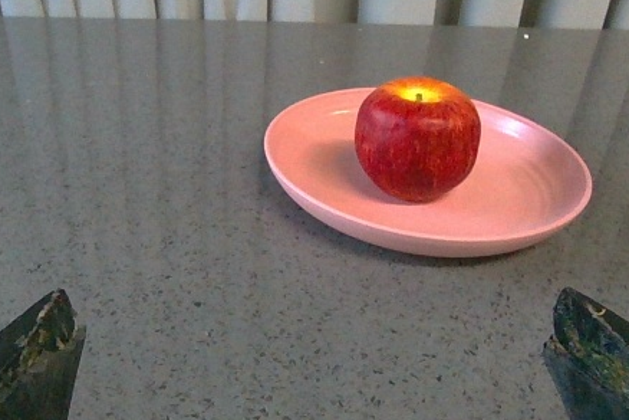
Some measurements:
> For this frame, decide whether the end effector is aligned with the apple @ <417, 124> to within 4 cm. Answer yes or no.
no
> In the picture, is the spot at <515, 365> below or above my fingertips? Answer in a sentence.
The spot at <515, 365> appears below the fingertips in the picture.
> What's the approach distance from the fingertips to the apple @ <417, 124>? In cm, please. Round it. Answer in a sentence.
For the fingertips to be even with the apple @ <417, 124>, the arm must advance 20 cm.
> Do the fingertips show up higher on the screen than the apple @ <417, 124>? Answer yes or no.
No.
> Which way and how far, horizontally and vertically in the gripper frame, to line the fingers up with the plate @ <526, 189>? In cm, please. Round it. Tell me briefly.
You'd move 16 cm right and 11 cm down.
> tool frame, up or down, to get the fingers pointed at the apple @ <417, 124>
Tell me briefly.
The gripper should go down.
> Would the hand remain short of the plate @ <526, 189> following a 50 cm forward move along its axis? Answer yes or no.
no
